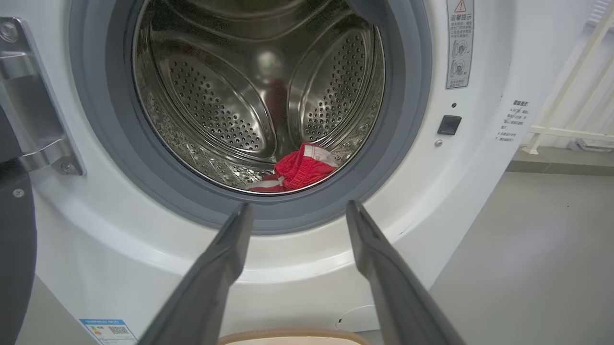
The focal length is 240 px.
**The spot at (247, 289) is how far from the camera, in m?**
roughly 0.384m

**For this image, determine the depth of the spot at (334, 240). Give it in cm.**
roughly 33.9cm

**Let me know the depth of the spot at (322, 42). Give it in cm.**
roughly 47.9cm

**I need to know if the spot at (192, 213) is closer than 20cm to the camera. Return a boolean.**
false

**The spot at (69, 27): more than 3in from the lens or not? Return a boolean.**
true

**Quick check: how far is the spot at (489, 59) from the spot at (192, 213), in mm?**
roughly 360mm

